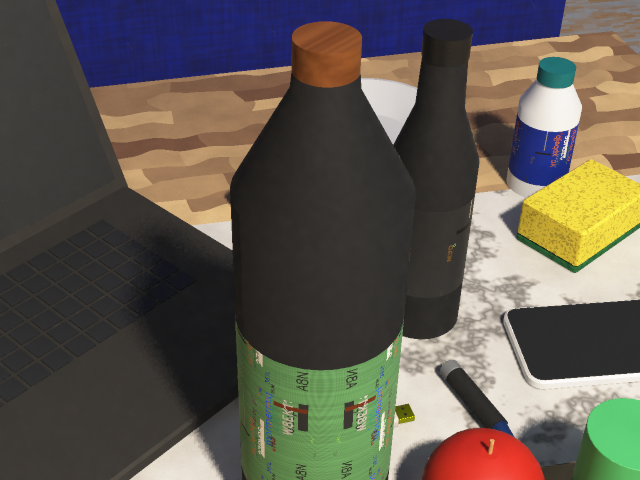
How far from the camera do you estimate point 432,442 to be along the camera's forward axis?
659 millimetres

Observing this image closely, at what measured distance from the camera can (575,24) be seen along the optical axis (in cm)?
278.5

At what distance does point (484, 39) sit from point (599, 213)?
521 millimetres

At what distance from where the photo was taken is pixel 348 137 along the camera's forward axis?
43.9 cm

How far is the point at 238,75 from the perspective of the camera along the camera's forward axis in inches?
40.94

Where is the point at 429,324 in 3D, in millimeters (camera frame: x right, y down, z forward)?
(79, 61, 727)

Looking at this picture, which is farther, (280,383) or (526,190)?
(526,190)

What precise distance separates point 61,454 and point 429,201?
28.3cm

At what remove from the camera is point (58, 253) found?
0.78m

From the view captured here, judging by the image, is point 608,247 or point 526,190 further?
point 526,190

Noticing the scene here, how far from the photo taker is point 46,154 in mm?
806

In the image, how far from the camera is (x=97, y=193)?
0.84 meters

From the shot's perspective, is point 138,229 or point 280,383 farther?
point 138,229

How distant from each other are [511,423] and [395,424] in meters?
0.08

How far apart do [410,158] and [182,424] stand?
0.740 feet

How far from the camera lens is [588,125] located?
977 mm

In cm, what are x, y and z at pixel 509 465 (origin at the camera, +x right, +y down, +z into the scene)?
(10.6, 12.6, 56.5)

